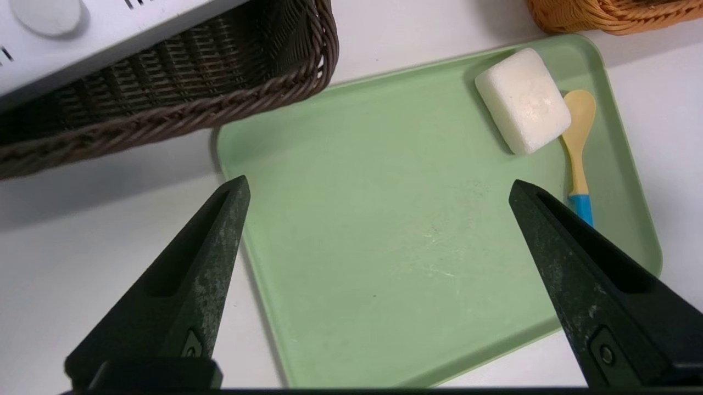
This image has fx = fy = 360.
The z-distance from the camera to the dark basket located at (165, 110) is 186 millimeters.
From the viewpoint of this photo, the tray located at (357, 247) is 303 millimeters away.
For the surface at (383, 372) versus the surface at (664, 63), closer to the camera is the surface at (383, 372).
